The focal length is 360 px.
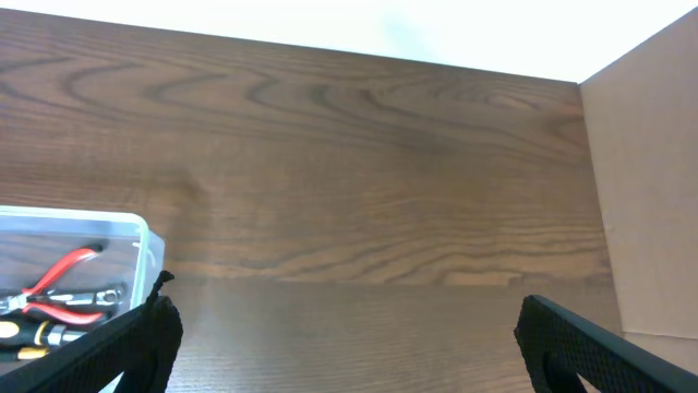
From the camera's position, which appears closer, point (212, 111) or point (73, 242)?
point (73, 242)

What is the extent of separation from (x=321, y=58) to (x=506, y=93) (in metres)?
0.311

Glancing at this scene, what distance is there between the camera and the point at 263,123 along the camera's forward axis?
19.78 inches

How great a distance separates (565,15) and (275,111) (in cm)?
41.9

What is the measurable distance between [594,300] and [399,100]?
41.5 cm

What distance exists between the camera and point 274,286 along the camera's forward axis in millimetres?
447

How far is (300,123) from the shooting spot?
0.512 metres

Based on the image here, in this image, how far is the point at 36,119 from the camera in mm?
454

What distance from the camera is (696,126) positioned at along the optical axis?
0.446 m

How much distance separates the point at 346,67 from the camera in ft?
1.801

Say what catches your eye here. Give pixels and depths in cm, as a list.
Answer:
- beige panel (644, 187): 50.0 cm

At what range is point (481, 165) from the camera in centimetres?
54.3

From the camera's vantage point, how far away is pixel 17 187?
0.430 m

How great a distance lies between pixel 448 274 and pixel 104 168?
477mm

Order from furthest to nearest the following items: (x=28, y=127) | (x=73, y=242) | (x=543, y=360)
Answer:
1. (x=28, y=127)
2. (x=73, y=242)
3. (x=543, y=360)

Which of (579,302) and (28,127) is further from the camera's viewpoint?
(579,302)

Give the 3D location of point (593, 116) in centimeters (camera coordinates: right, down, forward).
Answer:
(41.5, -13.1, 58.6)

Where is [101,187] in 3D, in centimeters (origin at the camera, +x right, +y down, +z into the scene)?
(-30.9, -1.0, 44.5)
